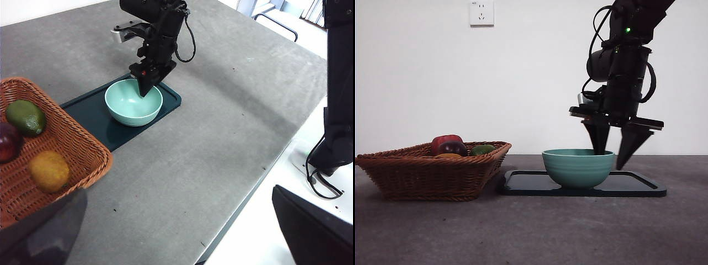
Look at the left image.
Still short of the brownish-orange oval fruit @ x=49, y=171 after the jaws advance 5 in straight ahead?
yes
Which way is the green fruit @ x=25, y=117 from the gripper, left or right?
left
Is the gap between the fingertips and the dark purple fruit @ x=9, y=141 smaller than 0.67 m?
yes
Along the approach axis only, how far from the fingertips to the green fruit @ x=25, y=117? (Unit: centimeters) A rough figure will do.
about 32 cm
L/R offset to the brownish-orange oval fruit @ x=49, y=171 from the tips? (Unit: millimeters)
207 mm to the left
